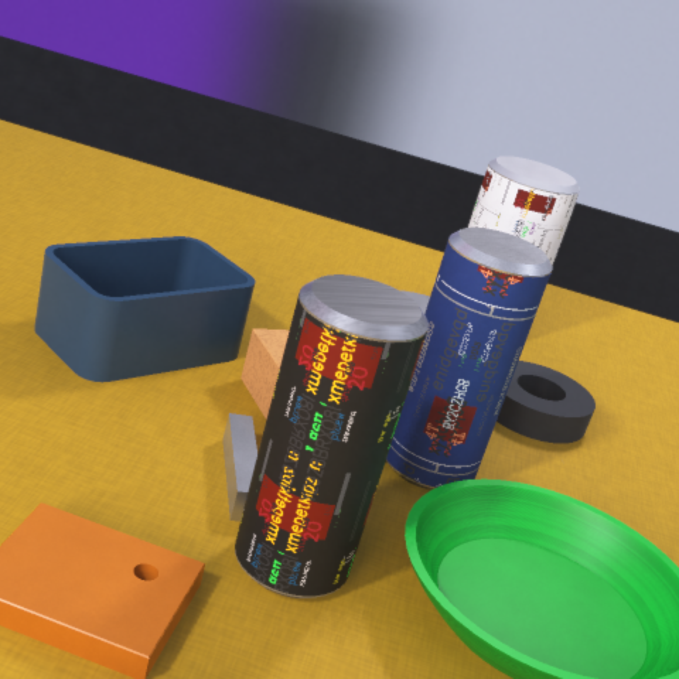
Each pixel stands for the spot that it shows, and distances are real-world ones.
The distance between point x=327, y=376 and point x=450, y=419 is 148mm.
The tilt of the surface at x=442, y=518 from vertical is 39°.
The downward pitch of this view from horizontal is 25°.
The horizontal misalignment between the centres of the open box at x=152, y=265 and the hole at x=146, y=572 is 226mm.
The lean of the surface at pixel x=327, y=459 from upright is 0°.
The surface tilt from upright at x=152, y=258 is 0°.
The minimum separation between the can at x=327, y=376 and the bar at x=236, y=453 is 4mm.
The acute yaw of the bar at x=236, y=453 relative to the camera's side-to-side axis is 81°.
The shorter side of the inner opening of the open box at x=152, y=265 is 65mm.
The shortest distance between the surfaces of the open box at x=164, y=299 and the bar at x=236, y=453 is 71mm.
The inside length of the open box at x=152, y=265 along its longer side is 103mm.
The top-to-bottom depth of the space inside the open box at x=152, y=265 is 46mm.
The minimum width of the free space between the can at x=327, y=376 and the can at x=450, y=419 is 78mm.
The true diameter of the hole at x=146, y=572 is 10mm.
